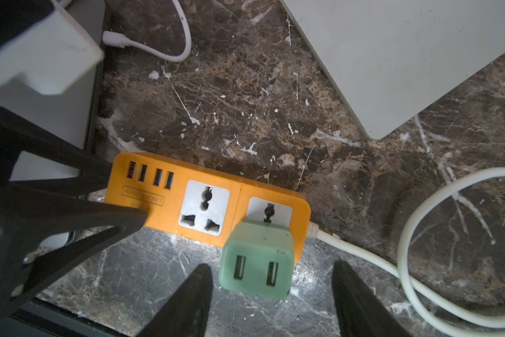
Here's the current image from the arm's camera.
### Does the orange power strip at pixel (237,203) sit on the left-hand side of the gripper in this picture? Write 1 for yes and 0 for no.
1

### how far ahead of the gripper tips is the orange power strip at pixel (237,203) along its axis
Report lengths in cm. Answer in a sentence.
Along the tool axis, the orange power strip at pixel (237,203) sits beyond the tool tip by 6.3 cm.

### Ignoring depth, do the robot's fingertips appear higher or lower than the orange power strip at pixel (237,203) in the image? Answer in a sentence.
In the image, the robot's fingertips appear lower than the orange power strip at pixel (237,203).

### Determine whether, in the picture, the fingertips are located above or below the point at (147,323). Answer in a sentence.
In the picture, the fingertips are above the point at (147,323).

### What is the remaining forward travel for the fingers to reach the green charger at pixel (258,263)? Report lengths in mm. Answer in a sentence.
Only counting the approach direction, the green charger at pixel (258,263) is forward of the fingertip plane by 14 mm.

